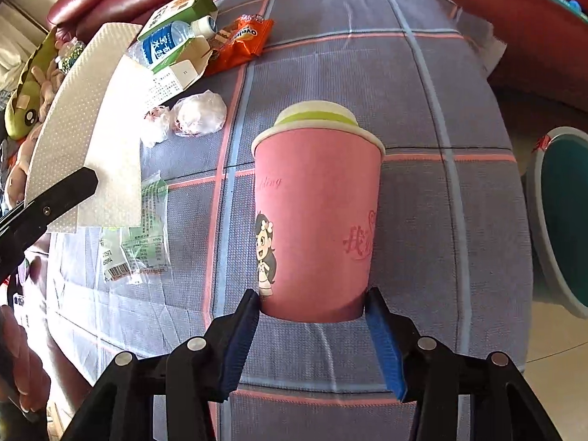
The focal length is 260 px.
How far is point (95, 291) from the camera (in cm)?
20.4
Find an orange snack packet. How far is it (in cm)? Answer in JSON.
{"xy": [241, 43], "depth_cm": 19.8}
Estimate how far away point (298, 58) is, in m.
0.208
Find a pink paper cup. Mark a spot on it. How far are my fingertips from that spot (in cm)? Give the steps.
Where the fingertips would meet: at (314, 302), depth ≈ 12.9 cm
Pink paper cup: at (316, 221), depth ≈ 10.5 cm
Ahead = object depth − fingertip depth = 10.5 − 12.9 = -2.4 cm
Right of the fingertips ≈ 0.1 cm
Down from the fingertips ≈ -4.1 cm
Distance = √(ahead² + right² + down²) = √((-2.4)² + 0.1² + (-4.1)²) = 4.8 cm
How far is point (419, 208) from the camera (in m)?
0.155
